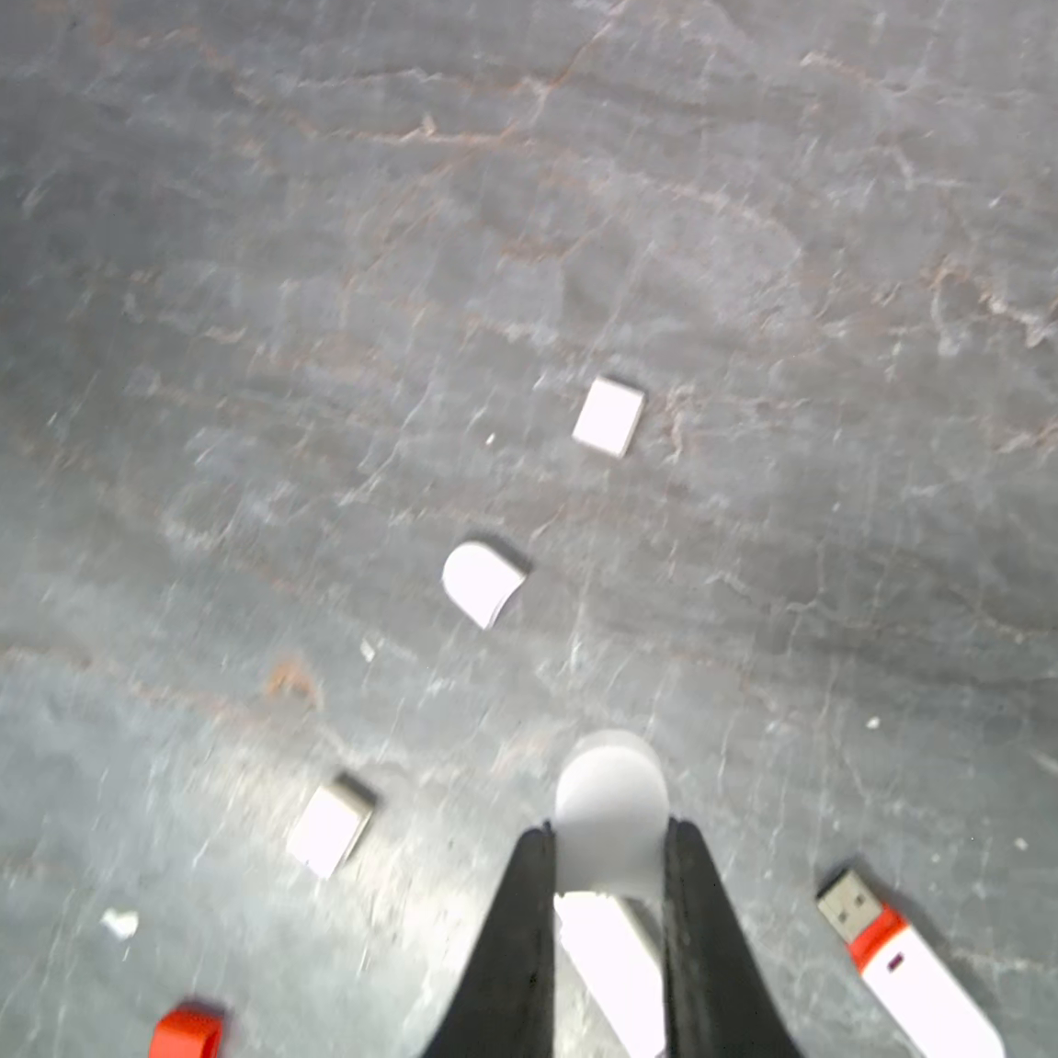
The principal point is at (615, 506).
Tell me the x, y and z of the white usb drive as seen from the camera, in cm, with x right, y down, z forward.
(0.0, 4.0, 9.0)
